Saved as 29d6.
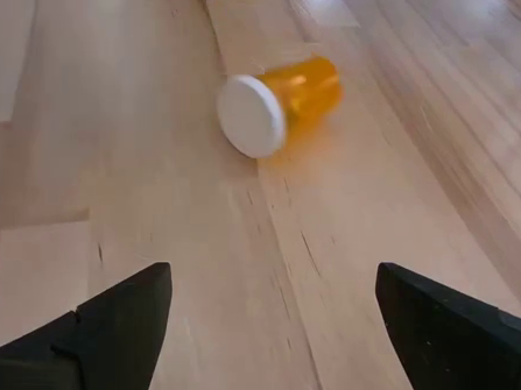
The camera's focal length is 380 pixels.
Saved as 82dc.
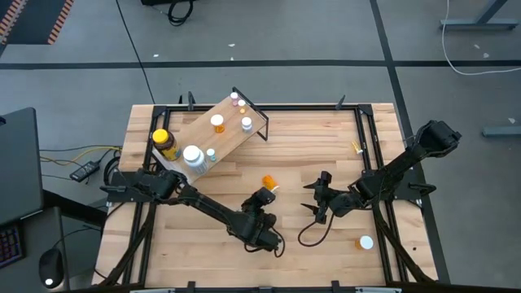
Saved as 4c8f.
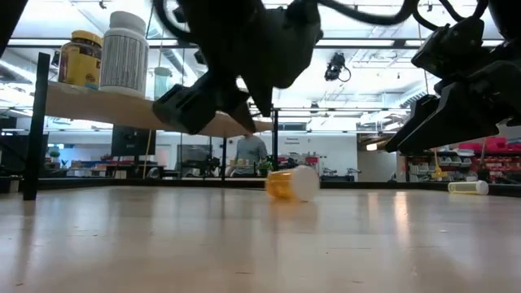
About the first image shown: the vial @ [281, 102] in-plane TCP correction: right by 1.0 cm / up by 3.8 cm
